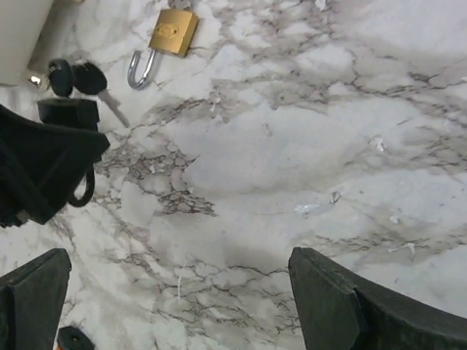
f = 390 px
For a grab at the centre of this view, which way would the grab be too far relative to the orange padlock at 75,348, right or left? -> Right.
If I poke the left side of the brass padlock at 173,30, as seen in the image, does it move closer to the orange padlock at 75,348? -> No.
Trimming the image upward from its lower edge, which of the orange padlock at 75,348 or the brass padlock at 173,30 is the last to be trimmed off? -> The brass padlock.
